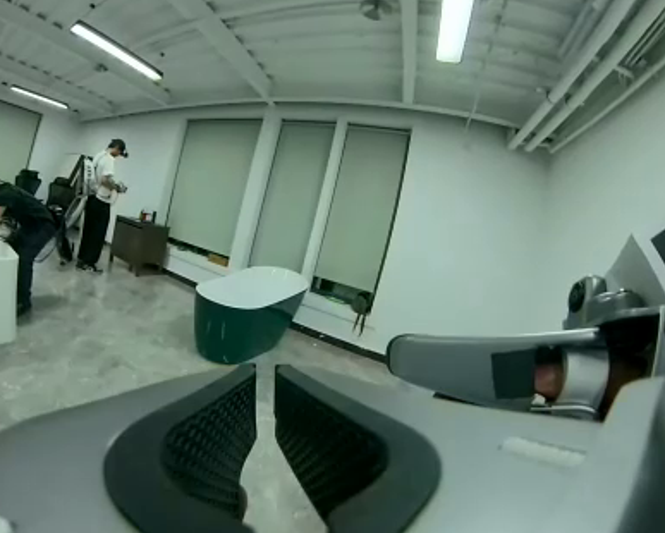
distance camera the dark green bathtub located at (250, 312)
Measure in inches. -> Close to 66.7 in.
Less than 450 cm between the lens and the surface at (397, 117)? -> yes
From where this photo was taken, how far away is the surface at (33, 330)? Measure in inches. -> About 39.6 in from the camera.
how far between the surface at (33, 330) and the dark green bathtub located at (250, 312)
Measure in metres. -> I'd say 1.570 m.
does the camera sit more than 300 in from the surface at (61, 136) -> no
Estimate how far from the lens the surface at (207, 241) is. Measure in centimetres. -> 342.0 cm or so.
